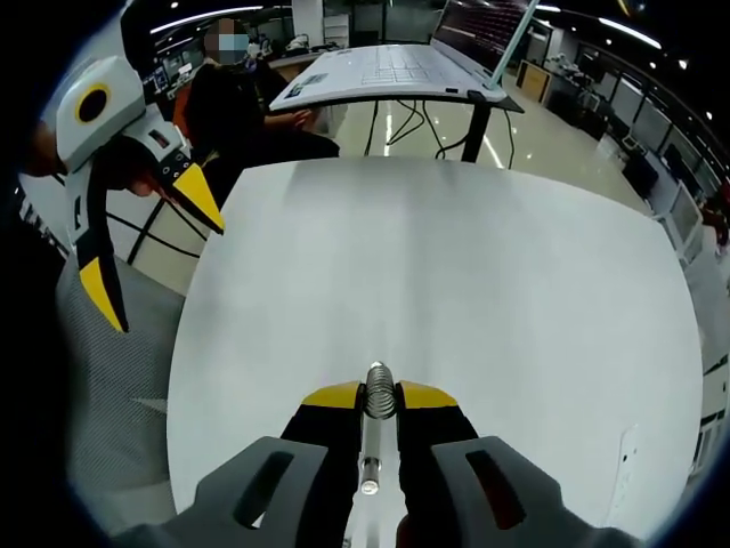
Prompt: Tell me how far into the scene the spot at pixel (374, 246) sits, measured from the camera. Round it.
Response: 10 inches

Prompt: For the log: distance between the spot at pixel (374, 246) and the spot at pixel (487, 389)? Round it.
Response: 7 inches

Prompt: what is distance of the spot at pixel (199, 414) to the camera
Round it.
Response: 7 inches

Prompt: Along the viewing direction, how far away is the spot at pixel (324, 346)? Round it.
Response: 8 inches

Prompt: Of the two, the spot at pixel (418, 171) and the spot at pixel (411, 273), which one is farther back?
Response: The spot at pixel (418, 171)

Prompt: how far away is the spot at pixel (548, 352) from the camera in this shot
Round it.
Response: 8 inches

